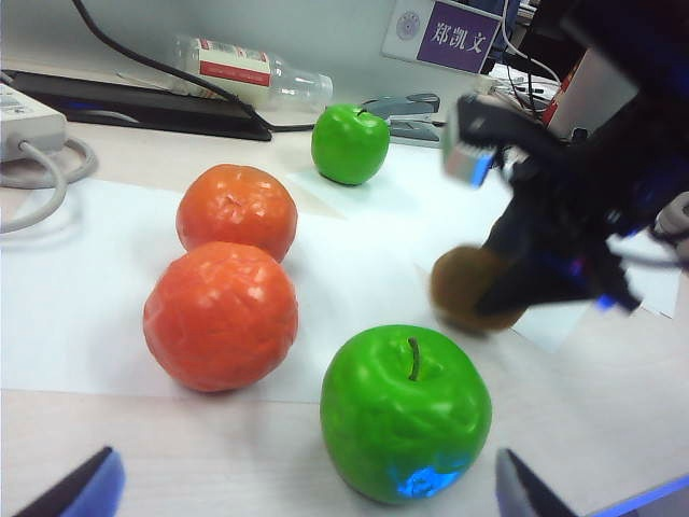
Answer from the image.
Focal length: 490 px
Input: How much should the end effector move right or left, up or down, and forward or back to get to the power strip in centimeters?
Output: 23.9cm left, then 0.0cm up, then 31.1cm forward.
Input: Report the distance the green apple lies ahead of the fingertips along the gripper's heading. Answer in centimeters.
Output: About 8.2cm.
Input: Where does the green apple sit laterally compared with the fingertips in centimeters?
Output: 3.0cm right.
